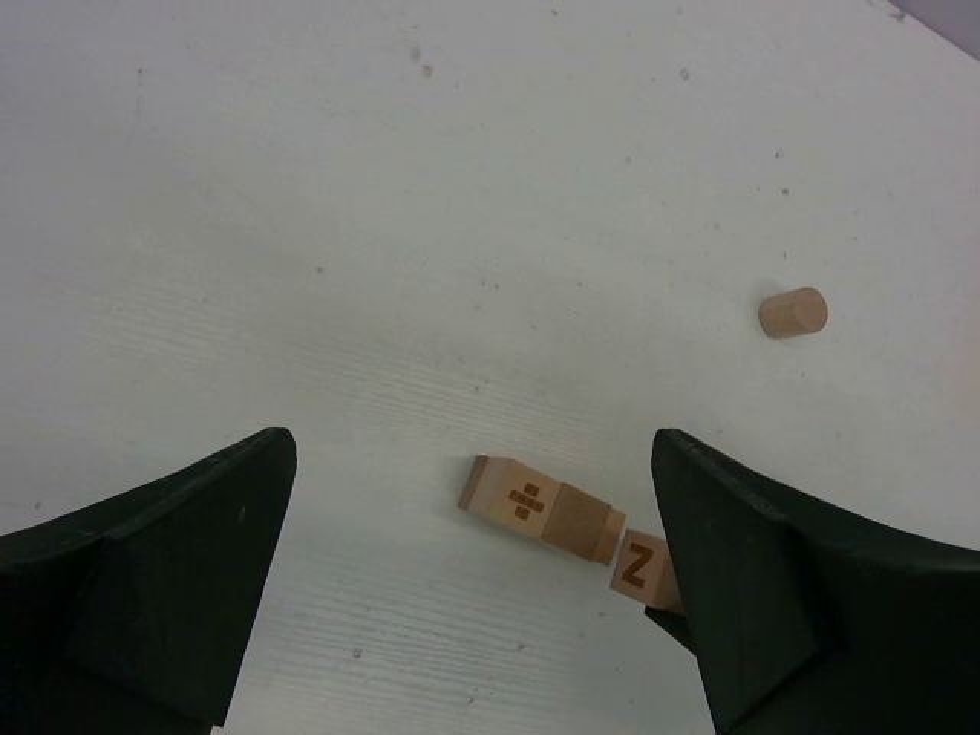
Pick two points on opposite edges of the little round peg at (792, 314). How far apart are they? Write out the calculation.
Physical span ~ 3.0 cm
Edge pixels: (787, 291), (798, 335)
Apparent span = sqrt((798 - 787)**2 + (335 - 291)**2) = 45 px
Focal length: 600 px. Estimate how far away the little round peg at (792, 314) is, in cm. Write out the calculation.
Depth = focal length * physical span / apparent span = 600 * 3.0 / 45 = 40.0 cm
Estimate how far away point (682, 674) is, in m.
0.350
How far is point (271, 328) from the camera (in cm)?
29.0
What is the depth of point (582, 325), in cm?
35.3
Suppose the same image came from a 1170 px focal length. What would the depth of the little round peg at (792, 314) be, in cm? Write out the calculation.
Depth = focal length * physical span / apparent span = 1170 * 3.0 / 45 = 78.0 cm
